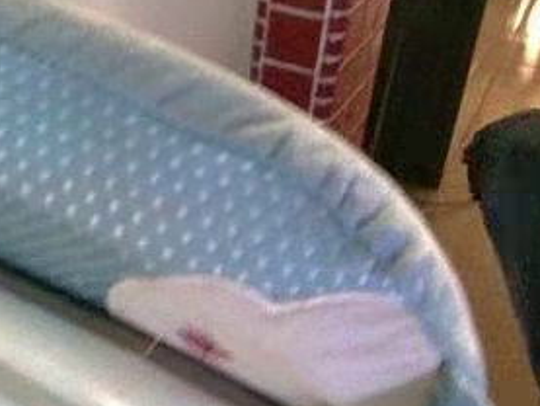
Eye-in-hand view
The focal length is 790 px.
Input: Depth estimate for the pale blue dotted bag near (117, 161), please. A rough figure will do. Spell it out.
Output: Two hundred twenty-four millimetres
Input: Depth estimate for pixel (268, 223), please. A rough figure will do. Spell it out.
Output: Two hundred twenty-two millimetres
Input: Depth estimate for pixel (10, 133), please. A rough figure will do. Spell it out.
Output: Two hundred thirty-one millimetres
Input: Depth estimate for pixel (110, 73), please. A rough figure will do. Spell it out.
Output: Two hundred twenty-eight millimetres
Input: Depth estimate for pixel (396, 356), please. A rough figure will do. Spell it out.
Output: Two hundred thirty-one millimetres
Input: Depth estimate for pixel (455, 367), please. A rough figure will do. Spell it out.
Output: Two hundred thirty-three millimetres
